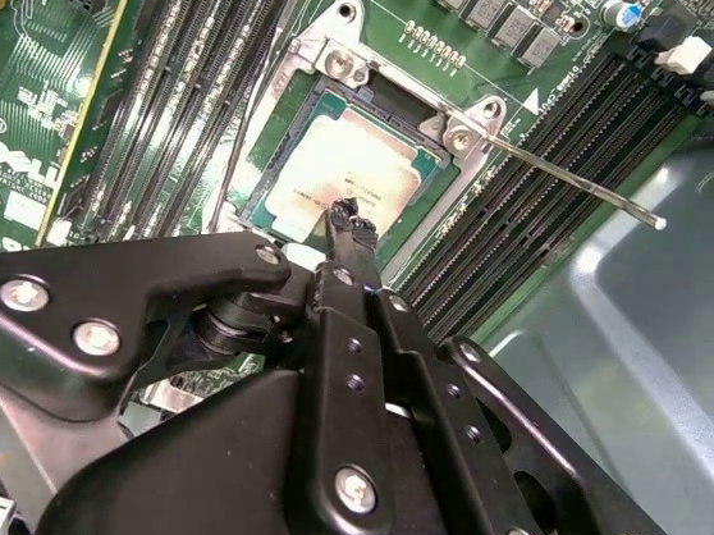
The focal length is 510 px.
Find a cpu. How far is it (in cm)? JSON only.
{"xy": [342, 178], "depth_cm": 16.9}
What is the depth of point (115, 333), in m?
0.072
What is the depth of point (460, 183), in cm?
17.6
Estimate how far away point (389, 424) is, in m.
0.089
